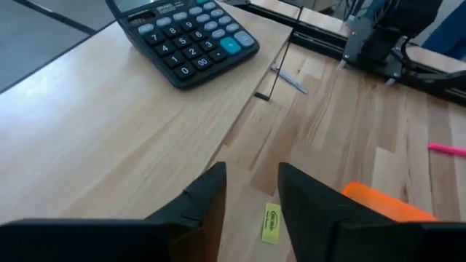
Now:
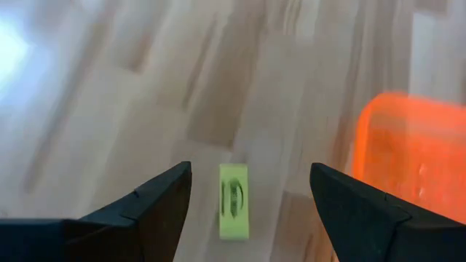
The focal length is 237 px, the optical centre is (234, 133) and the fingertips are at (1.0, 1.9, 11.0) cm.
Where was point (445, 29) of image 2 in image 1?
[394, 160]
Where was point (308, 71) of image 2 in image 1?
[317, 165]
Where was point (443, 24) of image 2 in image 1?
[392, 156]
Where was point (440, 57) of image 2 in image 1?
[389, 173]
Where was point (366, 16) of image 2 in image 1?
[351, 143]
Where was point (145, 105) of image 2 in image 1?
[230, 164]
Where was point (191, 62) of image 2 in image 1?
[256, 148]
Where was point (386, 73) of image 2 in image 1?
[359, 174]
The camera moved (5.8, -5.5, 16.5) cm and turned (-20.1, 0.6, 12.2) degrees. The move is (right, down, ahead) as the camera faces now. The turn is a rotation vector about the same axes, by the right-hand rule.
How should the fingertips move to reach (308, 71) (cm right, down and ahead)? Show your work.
Match in image 1: (317, 165)
Lens distortion: small
Without the rotation = (317, 165) rotated by (20.1, -0.6, -12.2) degrees = (312, 63)
Parallax in y = 63 - 71 = -8 px, too small to triangulate
Depth by eye ≈ 20.2 cm
Right of the camera = (x - centre x) · depth / focal length = (308 - 234) · 20.2 / 237 = 6.3 cm
Down from the camera = (y - centre y) · depth / focal length = (71 - 133) · 20.2 / 237 = -5.3 cm
From the fingertips = (right, down, depth) - fingertips = (6.3, -5.3, 20.2) - (1.0, 1.9, 11.0) = (5.3, -7.2, 9.2) cm
Would the fingertips close on that exact spot? no
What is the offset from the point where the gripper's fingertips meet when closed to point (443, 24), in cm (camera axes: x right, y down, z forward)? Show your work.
Match in image 1: (392, 156)
Lens distortion: small
Without the rotation = (392, 156) rotated by (20.1, -0.6, -12.2) degrees = (389, 36)
Parallax in x = 389 - 443 = -54 px
Pixels from centre = 389 - 234 = 155 px
Depth = (focal length · move right - pixels from centre · move ahead) / parallax = (237 · 5.8 - 155 · 16.5) / (-54) = (1374.6 - 2557.5) / (-54) = -1182.9 / (-54) = 21.9 cm
Right of the camera ≈ 19.6 cm
Down from the camera ≈ -10.3 cm
From the fingertips = (right, down, depth) - fingertips = (19.6, -10.3, 21.9) - (1.0, 1.9, 11.0) = (18.6, -12.2, 10.9) cm
Would the fingertips close on that exact spot? no
